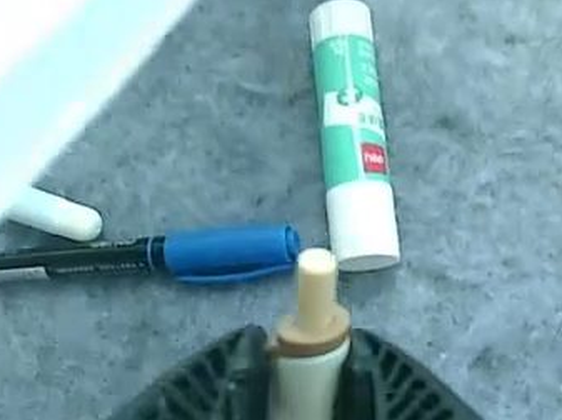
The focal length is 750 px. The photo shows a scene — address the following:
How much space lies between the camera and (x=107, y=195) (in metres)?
0.264

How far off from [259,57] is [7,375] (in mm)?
134

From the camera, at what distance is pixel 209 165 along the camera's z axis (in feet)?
0.839

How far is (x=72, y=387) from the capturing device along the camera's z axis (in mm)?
246

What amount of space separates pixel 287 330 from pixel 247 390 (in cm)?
1.1

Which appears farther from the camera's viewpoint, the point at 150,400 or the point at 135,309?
the point at 135,309

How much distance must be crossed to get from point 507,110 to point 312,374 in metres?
0.141

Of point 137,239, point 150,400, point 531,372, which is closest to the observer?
point 150,400

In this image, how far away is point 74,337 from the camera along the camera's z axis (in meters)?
0.251

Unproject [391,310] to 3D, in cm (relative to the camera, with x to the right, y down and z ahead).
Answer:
(3.3, 3.0, 22.3)

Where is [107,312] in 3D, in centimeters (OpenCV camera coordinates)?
(-5.6, 3.3, 25.0)

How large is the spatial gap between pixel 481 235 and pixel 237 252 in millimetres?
74

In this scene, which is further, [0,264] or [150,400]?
[0,264]

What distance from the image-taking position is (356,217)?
0.712 feet

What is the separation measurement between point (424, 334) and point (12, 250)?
14.5 cm

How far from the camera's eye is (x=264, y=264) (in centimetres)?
23.2

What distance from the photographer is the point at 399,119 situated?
0.790ft

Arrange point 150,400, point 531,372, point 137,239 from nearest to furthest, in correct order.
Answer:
point 150,400 < point 531,372 < point 137,239

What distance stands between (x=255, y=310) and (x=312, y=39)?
89mm

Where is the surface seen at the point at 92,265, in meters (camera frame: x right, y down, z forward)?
(-0.060, 0.018, 0.248)

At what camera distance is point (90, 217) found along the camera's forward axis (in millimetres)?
254

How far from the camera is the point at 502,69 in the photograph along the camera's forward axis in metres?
0.236

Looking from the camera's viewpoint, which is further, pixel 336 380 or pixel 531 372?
pixel 531 372
